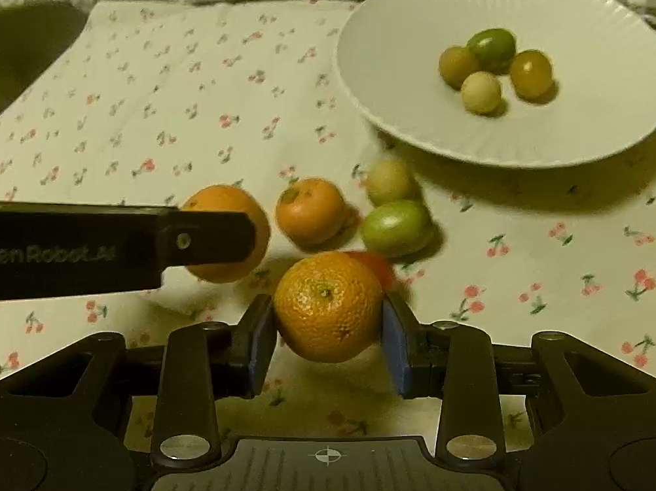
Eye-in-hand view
Can you estimate how wide the green fruit located at (395, 229) actually is (mm)? Reply in plain English.
Around 33 mm across.
how far between the white plate located at (614, 70) and the pale round fruit located at (479, 93)
In mm, please. Reply in plain English.
~94 mm
I need to know which is nearer the camera, the pale round fruit located at (479, 93) or the green fruit located at (395, 229). Reply in plain English.
The green fruit is closer to the camera.
